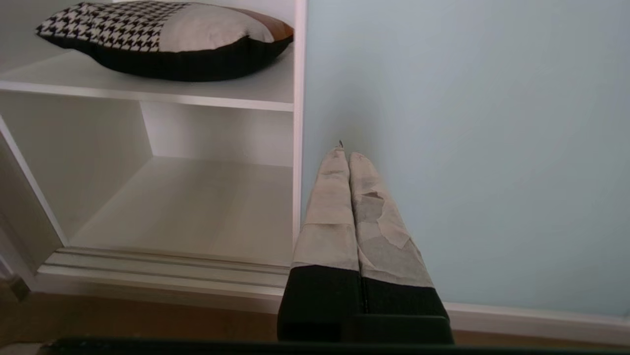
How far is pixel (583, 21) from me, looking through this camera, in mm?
Maybe 412 mm.
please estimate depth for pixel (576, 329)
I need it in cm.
About 77.0 cm from the camera.
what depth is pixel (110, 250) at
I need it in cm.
Roughly 83.9 cm.
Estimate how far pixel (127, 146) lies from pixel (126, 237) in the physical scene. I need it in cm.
Around 32.0 cm.
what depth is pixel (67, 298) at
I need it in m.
I'd estimate 0.791 m.
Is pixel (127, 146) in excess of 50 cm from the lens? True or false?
True.
